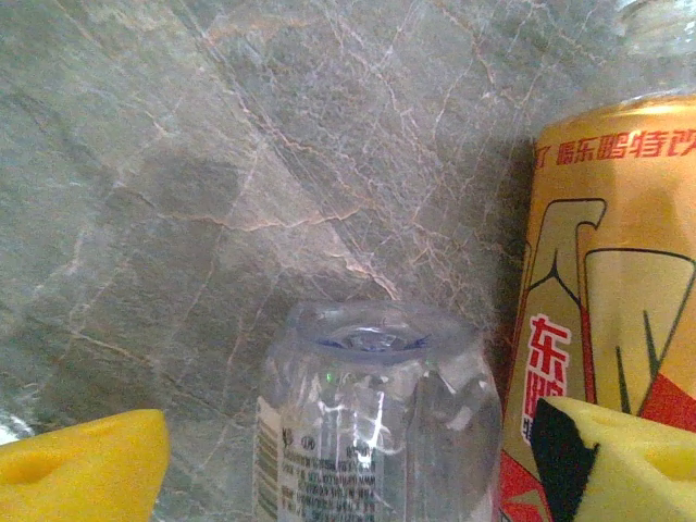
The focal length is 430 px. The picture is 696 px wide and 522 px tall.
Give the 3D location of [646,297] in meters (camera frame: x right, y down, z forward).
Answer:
(0.065, 0.008, 0.091)

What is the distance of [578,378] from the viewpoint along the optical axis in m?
0.103

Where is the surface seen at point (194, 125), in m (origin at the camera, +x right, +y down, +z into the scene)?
(-0.035, -0.032, 0.101)

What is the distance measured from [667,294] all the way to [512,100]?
0.073m

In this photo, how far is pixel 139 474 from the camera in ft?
0.274

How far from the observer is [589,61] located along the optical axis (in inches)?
5.56

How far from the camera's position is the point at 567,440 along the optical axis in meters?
0.077

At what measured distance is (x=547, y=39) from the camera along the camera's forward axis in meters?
0.134

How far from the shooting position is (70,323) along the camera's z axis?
0.318 ft

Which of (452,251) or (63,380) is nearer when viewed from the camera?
(63,380)

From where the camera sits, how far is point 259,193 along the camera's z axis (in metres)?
0.108

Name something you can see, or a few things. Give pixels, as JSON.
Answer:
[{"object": "clear bottle", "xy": [376, 420]}]

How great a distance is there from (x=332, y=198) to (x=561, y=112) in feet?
0.279

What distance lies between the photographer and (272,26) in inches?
4.10

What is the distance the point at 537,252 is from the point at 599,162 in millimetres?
29

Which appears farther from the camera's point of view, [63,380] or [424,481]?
[63,380]

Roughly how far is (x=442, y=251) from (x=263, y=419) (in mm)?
75

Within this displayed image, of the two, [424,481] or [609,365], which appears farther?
[609,365]
